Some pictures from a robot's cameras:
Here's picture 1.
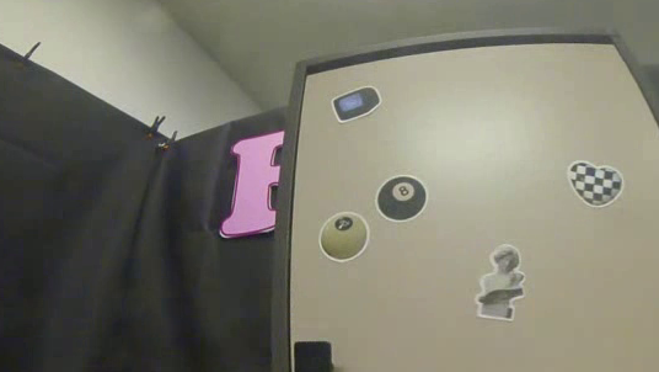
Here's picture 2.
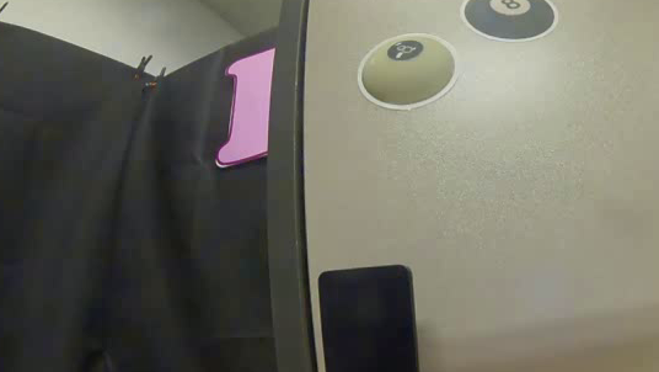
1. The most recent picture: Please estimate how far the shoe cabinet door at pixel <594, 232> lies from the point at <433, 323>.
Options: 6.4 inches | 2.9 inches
2.9 inches
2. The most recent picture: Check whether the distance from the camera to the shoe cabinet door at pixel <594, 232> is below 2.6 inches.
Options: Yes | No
No
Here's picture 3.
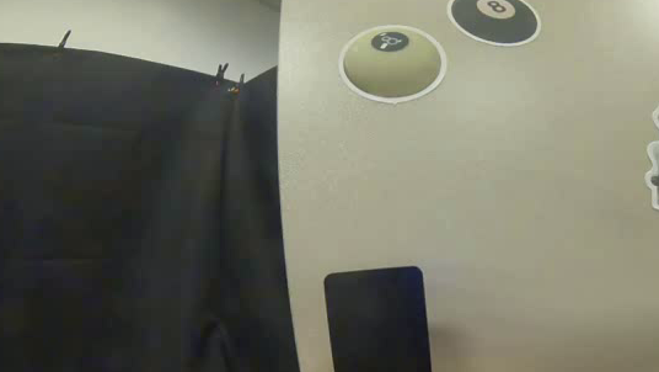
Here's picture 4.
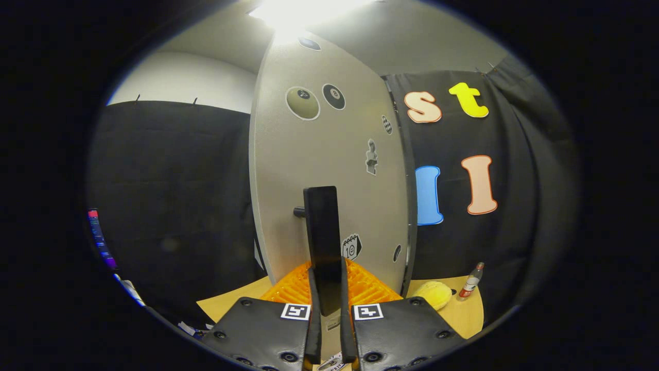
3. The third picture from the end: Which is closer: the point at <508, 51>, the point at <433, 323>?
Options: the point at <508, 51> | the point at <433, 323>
the point at <433, 323>
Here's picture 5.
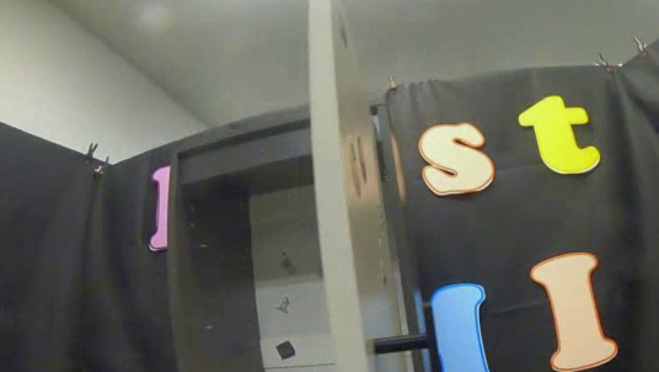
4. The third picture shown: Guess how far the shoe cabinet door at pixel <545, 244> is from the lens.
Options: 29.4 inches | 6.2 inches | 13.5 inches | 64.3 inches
6.2 inches
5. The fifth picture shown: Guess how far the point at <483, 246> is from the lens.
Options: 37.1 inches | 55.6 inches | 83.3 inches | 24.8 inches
24.8 inches
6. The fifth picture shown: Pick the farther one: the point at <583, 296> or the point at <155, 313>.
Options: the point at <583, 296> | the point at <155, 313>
the point at <155, 313>
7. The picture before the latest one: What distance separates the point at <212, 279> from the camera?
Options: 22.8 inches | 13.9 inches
22.8 inches
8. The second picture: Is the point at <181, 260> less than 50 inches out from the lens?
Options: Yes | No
Yes
